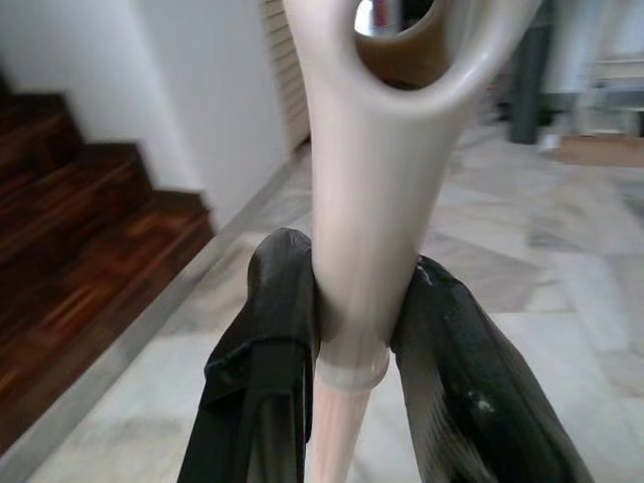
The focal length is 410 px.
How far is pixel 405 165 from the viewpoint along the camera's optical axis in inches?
2.38

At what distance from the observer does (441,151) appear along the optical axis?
0.200ft

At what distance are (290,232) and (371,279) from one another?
32 mm

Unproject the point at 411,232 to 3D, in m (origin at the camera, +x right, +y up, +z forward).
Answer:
(0.015, 0.001, 0.070)

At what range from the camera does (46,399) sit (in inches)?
34.65

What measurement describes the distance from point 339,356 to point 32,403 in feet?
3.356

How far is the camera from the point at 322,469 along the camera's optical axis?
0.144 meters

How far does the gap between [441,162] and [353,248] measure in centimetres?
2.0

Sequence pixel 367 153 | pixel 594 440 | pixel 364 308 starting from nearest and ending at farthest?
pixel 367 153, pixel 364 308, pixel 594 440

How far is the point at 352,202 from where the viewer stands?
0.215 feet

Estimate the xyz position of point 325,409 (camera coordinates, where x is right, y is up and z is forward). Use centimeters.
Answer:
(0.0, -5.0, 12.1)

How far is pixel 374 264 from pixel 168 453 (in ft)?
3.193

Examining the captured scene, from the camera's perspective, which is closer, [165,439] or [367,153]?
[367,153]

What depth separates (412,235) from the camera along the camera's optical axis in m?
0.071

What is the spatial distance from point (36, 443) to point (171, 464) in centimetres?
29.7

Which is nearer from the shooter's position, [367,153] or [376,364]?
[367,153]

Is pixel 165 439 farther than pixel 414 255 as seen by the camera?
Yes

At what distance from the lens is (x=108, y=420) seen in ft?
3.117

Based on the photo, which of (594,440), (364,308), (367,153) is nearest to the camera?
(367,153)

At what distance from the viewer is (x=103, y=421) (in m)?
0.950

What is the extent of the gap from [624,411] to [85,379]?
117.2 centimetres

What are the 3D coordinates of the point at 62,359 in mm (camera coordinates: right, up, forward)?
(-570, -263, 900)

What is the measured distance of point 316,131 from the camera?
63mm
